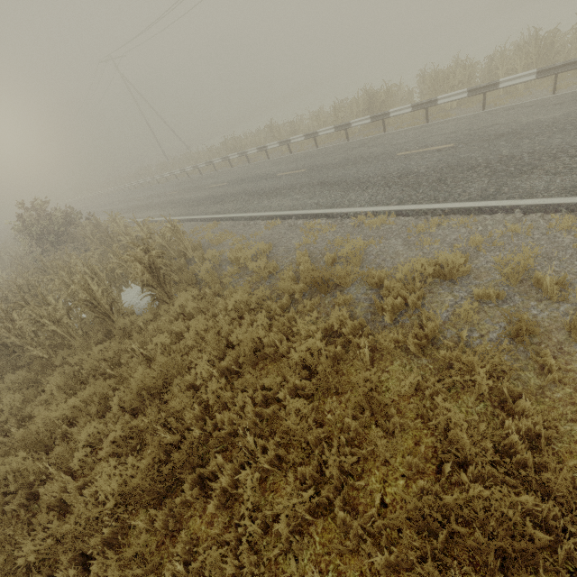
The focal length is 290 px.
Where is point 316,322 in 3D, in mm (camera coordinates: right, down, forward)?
(542, 645, 5508)

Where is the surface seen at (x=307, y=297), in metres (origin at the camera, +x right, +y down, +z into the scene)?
(0.41, 0.20, 6.05)

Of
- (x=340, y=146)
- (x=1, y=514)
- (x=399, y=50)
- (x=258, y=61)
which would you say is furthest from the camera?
(x=258, y=61)

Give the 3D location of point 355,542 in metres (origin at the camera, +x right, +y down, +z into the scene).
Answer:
(0.65, 2.47, 2.80)

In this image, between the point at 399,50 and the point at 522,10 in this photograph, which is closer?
the point at 522,10

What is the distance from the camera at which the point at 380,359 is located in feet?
14.6

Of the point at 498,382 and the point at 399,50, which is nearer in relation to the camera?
the point at 498,382

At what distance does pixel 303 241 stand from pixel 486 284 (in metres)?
4.45

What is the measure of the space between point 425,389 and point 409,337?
26.8 inches

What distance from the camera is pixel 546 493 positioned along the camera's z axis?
2609 millimetres

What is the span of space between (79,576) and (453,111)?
17.5 meters

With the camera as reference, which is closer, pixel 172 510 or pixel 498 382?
pixel 498 382

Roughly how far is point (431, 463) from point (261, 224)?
8534 mm

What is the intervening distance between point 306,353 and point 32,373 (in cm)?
710

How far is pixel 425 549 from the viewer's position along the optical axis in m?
2.47

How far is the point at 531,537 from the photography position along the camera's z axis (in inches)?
94.4

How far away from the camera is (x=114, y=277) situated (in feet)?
34.6

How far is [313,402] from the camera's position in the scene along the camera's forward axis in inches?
169

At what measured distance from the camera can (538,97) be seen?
1017cm

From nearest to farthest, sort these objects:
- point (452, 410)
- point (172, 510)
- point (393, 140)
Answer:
point (452, 410), point (172, 510), point (393, 140)

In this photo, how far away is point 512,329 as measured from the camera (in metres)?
3.87

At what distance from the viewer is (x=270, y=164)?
16.5m
